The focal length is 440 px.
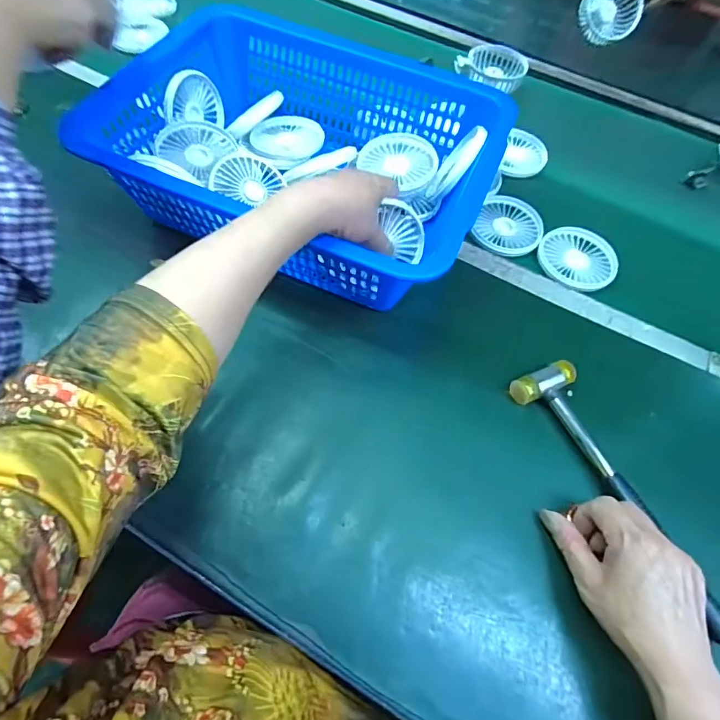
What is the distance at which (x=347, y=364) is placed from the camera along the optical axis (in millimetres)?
428

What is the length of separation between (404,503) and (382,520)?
0.077ft

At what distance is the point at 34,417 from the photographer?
0.195m

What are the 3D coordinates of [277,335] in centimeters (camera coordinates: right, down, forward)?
(-8.0, -2.2, 42.3)

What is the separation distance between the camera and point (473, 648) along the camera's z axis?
0.328 metres

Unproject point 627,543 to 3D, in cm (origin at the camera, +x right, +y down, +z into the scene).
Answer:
(18.6, 12.8, 31.2)

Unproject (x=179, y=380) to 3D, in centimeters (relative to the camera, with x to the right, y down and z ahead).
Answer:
(-11.0, 1.3, 26.2)

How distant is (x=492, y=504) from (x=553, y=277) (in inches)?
10.81

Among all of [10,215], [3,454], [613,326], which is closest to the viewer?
[3,454]

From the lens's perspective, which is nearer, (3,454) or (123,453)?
(3,454)

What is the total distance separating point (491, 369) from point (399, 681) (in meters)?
0.272

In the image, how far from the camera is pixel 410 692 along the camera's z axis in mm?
314

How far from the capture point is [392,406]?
0.413 m

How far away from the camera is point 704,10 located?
2.558ft

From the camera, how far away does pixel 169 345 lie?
0.256 metres

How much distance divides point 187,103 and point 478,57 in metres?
0.439

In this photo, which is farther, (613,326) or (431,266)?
(613,326)

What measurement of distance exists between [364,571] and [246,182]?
39.6cm

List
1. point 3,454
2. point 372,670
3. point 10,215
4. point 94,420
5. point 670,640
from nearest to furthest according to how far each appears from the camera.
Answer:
point 3,454
point 94,420
point 10,215
point 670,640
point 372,670

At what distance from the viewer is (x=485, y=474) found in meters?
0.387

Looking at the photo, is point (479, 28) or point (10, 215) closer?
point (10, 215)

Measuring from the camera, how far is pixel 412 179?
486mm

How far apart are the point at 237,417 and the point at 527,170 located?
0.499 metres
